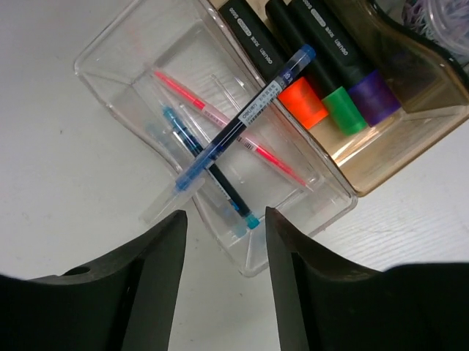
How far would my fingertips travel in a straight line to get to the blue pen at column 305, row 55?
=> 0.101 m
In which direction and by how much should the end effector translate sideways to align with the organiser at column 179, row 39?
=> 0.036 m to the left
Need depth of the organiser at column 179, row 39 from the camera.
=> 0.214 m
